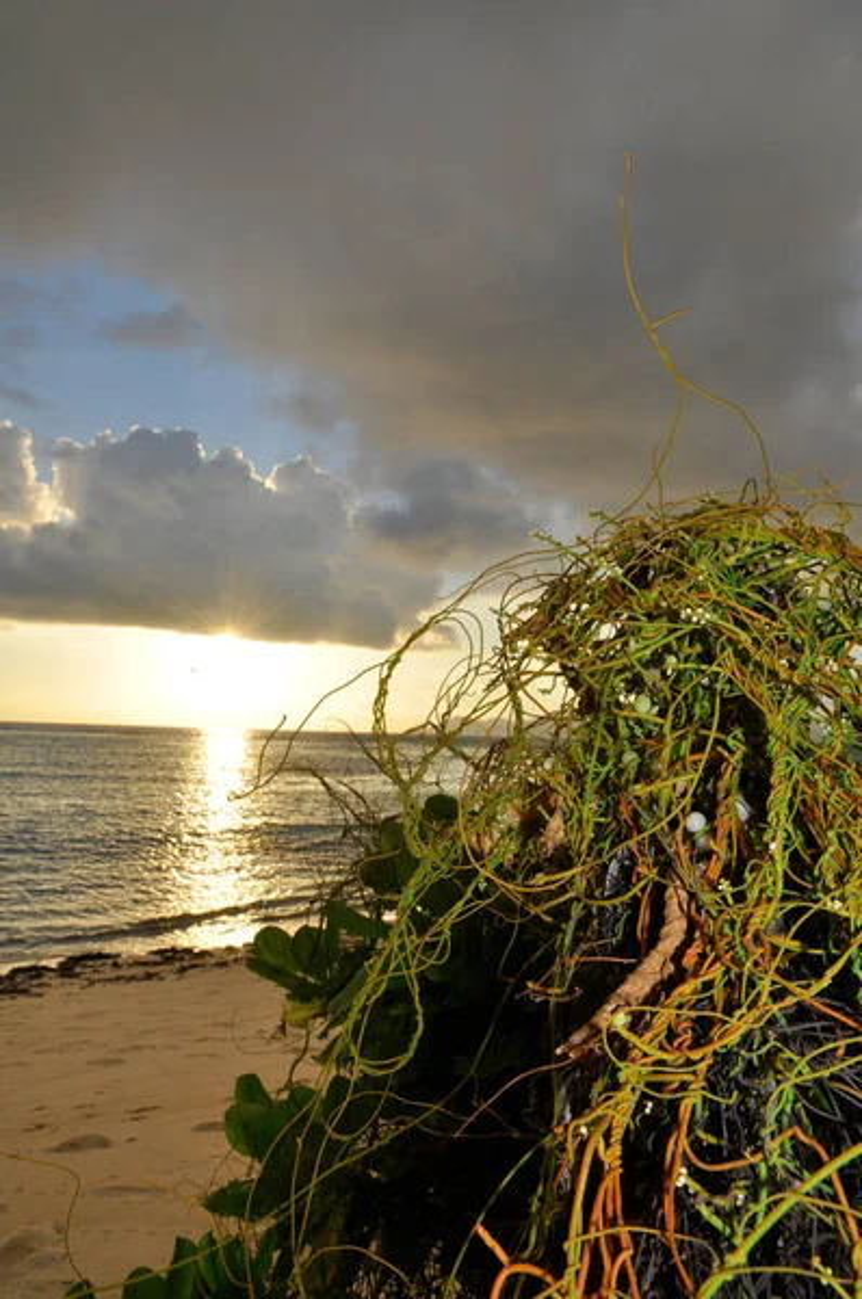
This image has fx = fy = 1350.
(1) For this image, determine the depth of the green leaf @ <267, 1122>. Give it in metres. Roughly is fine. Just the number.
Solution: 1.5
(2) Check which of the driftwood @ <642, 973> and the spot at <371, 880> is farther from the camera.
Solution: spot at <371, 880>
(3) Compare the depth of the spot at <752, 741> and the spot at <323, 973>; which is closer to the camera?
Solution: spot at <752, 741>
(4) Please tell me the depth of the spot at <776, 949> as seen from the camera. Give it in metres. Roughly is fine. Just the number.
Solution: 1.2
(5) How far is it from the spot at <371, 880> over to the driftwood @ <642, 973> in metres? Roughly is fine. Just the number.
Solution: 0.6
